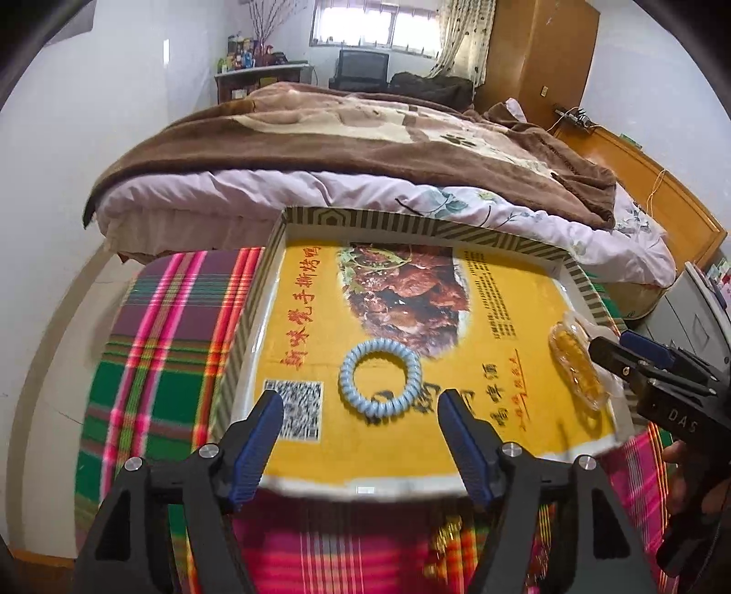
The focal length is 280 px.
**Question:** For the point at 473,249 and the point at 204,173, which is farther from the camera?
**Answer:** the point at 204,173

**Question:** Please compute the straight-line distance between the point at 501,397 and the point at 300,306. Measure in cm.
**Answer:** 16.5 centimeters

**Question:** What is the true 3D distance from the point at 473,249 to the point at 214,121, in cm?
**Answer:** 69.2 centimeters

**Question:** how far away is the point at 214,121 from the camera in this shot
Measure in cm.
**Answer:** 50.6 centimeters

**Question:** I need to know if the point at 330,470 is closer than 8 centimeters to the camera.
**Answer:** no

